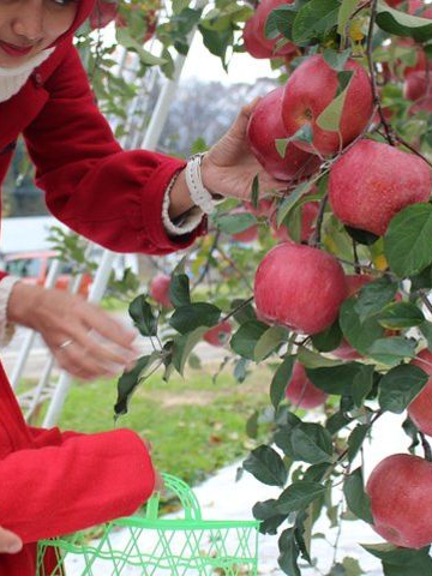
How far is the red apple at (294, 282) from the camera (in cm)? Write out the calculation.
Opposite edges: (253, 287), (347, 287)
Real size ≈ 9.8 cm
Apparent size = 347 − 253 = 94 px
Focal length ≈ 810 px
Distance from the camera = focal length × real size / apparent size = 810 × 9.8 / 94 = 84.4 cm
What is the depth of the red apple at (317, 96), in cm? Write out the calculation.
Opposite edges: (320, 54), (320, 156)
Real size ≈ 10.1 cm
Apparent size = 156 − 54 = 102 px
Distance from the camera = focal length × real size / apparent size = 810 × 10.1 / 102 = 80.2 cm
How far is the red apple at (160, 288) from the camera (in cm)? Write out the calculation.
Opposite edges: (161, 273), (163, 307)
Real size ≈ 8.4 cm
Apparent size = √((163 − 161)² + (307 − 273)²) = 34 px
Distance from the camera = focal length × real size / apparent size = 810 × 8.4 / 34 = 200.1 cm
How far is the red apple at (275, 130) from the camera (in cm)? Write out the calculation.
Opposite edges: (258, 99), (300, 180)
Real size ≈ 10.5 cm
Apparent size = √((300 − 258)² + (180 − 99)²) = 91 px
Distance from the camera = focal length × real size / apparent size = 810 × 10.5 / 91 = 93.5 cm
